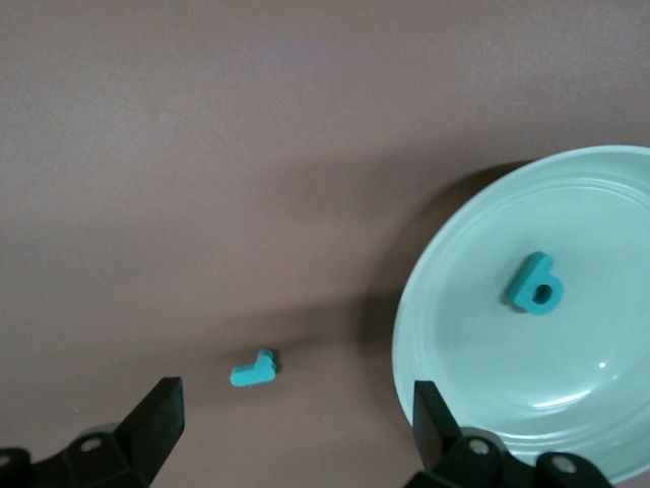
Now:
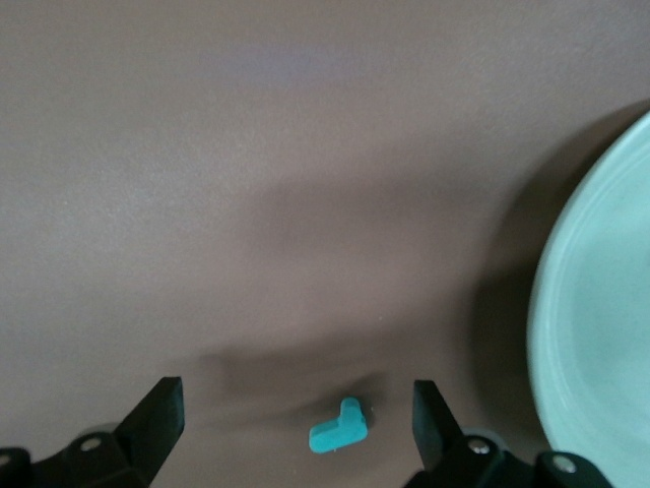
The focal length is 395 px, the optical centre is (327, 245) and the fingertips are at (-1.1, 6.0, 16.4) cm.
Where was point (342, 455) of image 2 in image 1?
[254, 390]
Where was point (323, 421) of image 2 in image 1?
[243, 364]
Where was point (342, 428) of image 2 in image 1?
[257, 370]
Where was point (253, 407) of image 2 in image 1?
[190, 346]
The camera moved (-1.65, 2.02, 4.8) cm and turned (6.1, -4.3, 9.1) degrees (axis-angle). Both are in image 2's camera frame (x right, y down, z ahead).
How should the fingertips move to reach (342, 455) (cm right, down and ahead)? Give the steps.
Match in image 1: (254, 390)
Lens distortion: small
Without the rotation = (254, 390) rotated by (-6.1, 4.3, -9.1) degrees = (310, 446)
Parallax in x = 310 - 342 = -32 px
Pixels from centre = 310 - 327 = -17 px
Depth = (focal length * move right - pixels from centre * move ahead) / parallax = (395 * (-1.65) - (-17) * 4.8) / (-32) = (-651.75 - (-81.6)) / (-32) = -570.15 / (-32) = 17.8 cm
Right of the camera = (x - centre x) * depth / focal length = (342 - 327) * 17.8 / 395 = 0.7 cm
Down from the camera = (y - centre y) * depth / focal length = (455 - 245) * 17.8 / 395 = 9.5 cm
Offset = (right, down, depth) - fingertips = (0.7, 9.5, 17.8) - (-1.1, 6.0, 16.4) = (1.8, 3.5, 1.4) cm
If I closed now, would that point be between the fingertips? no
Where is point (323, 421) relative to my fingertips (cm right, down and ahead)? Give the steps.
Match in image 1: (243, 364)
Lens distortion: small
Without the rotation = (243, 364) rotated by (-6.1, 4.3, -9.1) degrees = (294, 420)
Parallax in x = 294 - 323 = -29 px
Pixels from centre = 294 - 327 = -33 px
Depth = (focal length * move right - pixels from centre * move ahead) / parallax = (395 * (-1.65) - (-33) * 4.8) / (-29) = (-651.75 - (-158.4)) / (-29) = -493.35 / (-29) = 17.0 cm
Right of the camera = (x - centre x) * depth / focal length = (323 - 327) * 17.0 / 395 = -0.2 cm
Down from the camera = (y - centre y) * depth / focal length = (421 - 245) * 17.0 / 395 = 7.6 cm
Offset = (right, down, depth) - fingertips = (-0.2, 7.6, 17.0) - (-1.1, 6.0, 16.4) = (0.9, 1.6, 0.6) cm
If I closed now, would that point be between the fingertips? maybe
